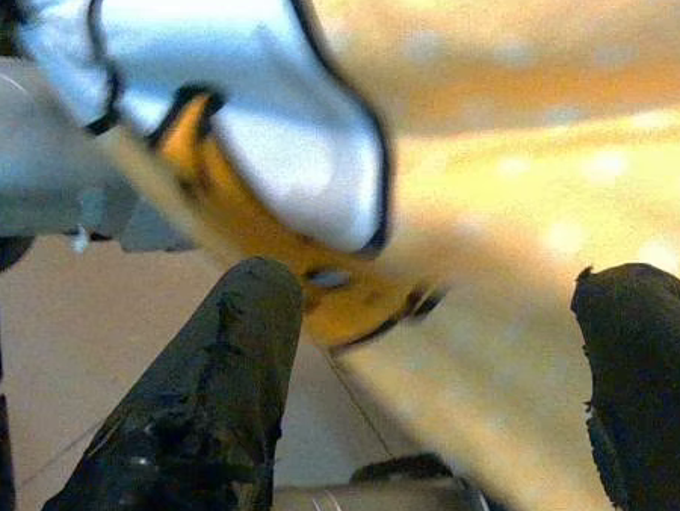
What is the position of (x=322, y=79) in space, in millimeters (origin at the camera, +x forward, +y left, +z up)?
(195, 5, 56)

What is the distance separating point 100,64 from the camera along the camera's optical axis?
229 mm

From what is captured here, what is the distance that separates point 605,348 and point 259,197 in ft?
0.513

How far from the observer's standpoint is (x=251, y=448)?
7.3 cm

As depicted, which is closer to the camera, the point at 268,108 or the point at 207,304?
the point at 207,304

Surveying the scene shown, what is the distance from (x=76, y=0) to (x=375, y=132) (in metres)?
0.116

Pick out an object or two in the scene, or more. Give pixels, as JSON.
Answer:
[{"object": "yellow fabric", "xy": [594, 142]}]

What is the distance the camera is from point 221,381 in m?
0.073

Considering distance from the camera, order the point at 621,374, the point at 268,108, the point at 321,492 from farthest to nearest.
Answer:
1. the point at 321,492
2. the point at 268,108
3. the point at 621,374

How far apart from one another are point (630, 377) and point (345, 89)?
0.137 m

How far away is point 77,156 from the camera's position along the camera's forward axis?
29.9cm

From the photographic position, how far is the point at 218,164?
226mm

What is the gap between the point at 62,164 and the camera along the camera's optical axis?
0.296 meters

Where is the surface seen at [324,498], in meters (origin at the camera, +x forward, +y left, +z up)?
(0.302, 0.007, -0.118)

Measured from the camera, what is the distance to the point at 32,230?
31.7cm

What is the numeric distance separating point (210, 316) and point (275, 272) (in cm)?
2.1

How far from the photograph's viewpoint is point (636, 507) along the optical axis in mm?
78

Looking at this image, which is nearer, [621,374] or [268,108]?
[621,374]
